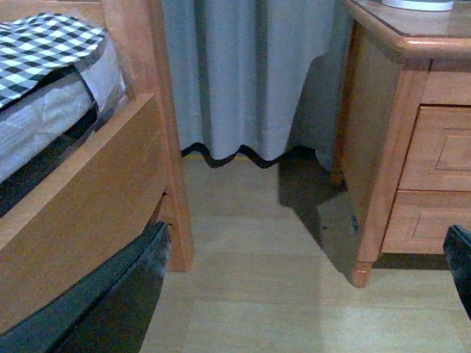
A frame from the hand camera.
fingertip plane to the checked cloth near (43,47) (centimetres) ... 30
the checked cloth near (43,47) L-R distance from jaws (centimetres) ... 26 to the left
